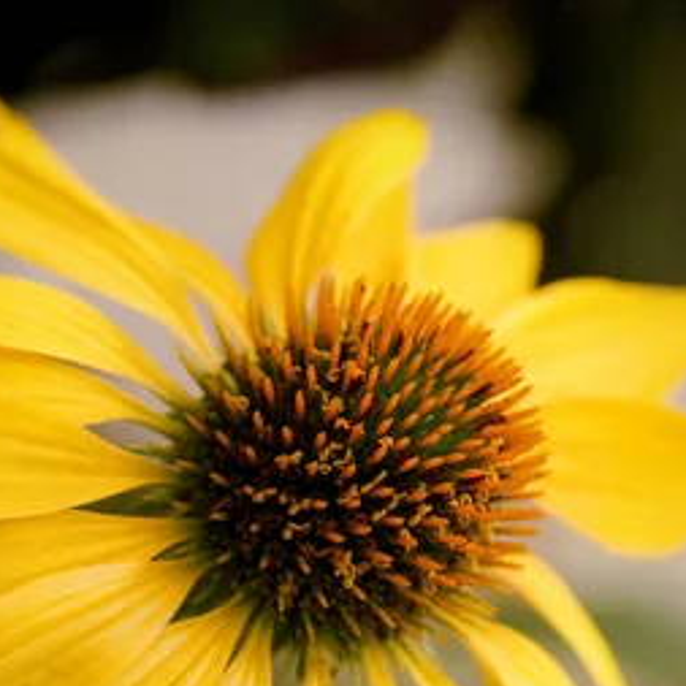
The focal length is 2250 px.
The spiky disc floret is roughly 3 cm across.
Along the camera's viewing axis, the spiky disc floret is 17 cm out.
